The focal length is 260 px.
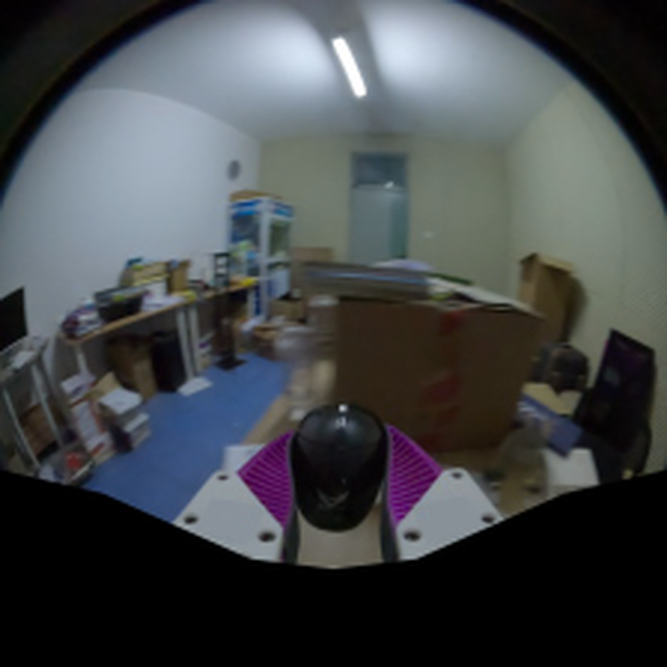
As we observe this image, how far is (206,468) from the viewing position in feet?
3.89

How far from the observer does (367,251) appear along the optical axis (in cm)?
371.9

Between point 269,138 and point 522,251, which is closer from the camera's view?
point 522,251

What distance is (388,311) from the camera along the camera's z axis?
0.41 metres

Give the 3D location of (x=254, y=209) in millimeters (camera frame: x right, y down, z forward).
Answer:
(-1105, -1712, 3228)

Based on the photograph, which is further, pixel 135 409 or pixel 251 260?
pixel 251 260

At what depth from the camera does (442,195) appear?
323.5 cm

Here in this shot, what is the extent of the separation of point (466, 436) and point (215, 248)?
3.53m

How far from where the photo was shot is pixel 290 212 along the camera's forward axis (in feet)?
12.29

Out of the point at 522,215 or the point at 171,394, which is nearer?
the point at 171,394

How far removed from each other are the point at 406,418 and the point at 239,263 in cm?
327.1

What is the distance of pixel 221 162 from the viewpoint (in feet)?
9.22

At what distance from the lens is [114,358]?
1585 mm

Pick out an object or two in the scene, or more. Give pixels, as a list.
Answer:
- dark mouse (340,466)

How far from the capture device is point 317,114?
277.6cm

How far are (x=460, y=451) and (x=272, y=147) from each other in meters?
4.92

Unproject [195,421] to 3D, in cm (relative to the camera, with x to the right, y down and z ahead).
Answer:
(-99.1, 63.1, 159.2)

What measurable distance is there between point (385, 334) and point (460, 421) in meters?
0.24
